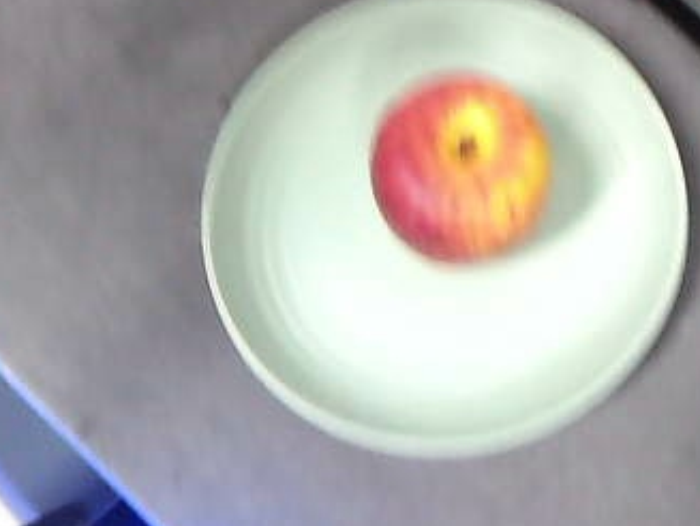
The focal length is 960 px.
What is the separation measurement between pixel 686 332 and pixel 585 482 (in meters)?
0.076

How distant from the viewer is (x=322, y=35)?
1.420ft

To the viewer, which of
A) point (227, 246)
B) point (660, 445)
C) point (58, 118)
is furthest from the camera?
point (58, 118)

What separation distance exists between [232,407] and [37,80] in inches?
6.97

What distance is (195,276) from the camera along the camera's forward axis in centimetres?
43.5

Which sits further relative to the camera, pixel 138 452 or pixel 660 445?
pixel 138 452

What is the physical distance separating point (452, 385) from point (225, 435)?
3.96 inches

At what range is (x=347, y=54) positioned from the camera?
0.435 metres

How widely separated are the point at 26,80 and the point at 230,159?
4.49 inches

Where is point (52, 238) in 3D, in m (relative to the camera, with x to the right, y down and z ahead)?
(-0.132, -0.010, 0.449)

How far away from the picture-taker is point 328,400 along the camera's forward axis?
0.399 metres

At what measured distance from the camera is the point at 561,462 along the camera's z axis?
15.46 inches

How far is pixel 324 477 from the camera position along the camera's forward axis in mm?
407

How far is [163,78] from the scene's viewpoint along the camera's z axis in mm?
456

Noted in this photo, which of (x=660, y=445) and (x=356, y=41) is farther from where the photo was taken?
(x=356, y=41)

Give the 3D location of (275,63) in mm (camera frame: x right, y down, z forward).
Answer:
(-32, -86, 431)

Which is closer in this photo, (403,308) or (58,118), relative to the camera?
(403,308)

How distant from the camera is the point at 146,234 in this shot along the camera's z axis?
442 mm

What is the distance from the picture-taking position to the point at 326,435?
16.19 inches

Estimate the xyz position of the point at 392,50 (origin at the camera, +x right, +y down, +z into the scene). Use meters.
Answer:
(0.019, -0.093, 0.433)

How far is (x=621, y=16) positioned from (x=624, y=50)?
0.016m

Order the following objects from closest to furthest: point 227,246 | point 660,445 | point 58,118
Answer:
point 660,445 < point 227,246 < point 58,118

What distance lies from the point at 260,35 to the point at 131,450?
7.65 inches
